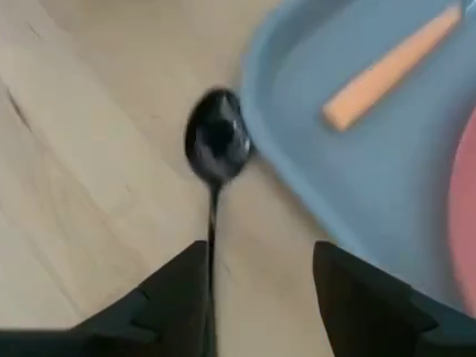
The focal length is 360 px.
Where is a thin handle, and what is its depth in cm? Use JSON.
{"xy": [365, 89], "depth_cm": 22.7}
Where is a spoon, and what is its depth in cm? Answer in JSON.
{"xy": [217, 141], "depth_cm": 22.5}
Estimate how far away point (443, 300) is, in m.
0.23
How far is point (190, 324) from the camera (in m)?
0.08
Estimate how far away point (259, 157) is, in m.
0.23
